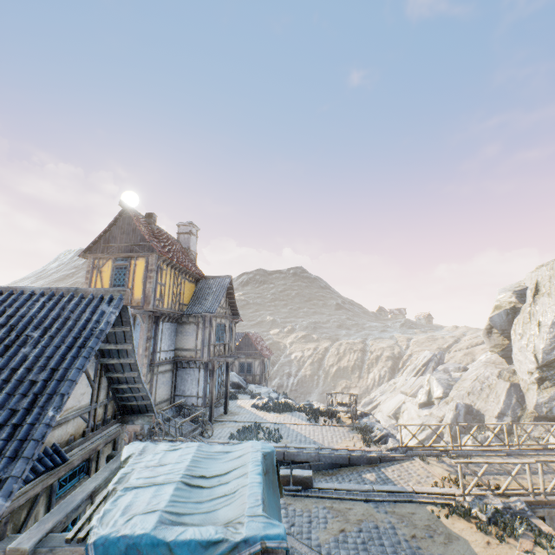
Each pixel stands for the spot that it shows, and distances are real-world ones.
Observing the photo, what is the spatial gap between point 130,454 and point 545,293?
35.1 meters

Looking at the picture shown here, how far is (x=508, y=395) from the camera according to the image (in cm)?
2828

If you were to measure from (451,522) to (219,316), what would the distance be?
620 inches

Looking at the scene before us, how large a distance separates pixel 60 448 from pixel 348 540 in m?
7.84

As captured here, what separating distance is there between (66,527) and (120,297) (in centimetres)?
352

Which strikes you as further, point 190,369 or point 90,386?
point 190,369

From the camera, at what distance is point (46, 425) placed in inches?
140

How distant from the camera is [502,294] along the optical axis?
110ft

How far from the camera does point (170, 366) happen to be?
18.0 metres

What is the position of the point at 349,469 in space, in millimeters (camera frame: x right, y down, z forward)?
(3356, 9009, 13016)

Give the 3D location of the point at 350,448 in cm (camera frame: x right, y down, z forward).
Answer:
(363, 849, 1376)

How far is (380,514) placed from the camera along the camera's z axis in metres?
8.95

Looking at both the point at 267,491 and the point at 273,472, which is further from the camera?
the point at 273,472

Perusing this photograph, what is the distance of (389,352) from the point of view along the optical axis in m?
64.0

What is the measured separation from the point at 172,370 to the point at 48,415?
15.7 meters

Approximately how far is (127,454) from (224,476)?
220cm

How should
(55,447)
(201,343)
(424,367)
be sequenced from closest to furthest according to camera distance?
1. (55,447)
2. (201,343)
3. (424,367)

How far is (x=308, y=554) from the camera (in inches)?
285

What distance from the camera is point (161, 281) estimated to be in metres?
15.9

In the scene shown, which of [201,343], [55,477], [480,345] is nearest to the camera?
[55,477]

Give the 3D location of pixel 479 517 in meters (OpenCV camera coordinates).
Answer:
(6.39, 7.57, 8.76)

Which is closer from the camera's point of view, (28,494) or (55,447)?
(28,494)

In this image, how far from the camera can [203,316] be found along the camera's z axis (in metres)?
18.6
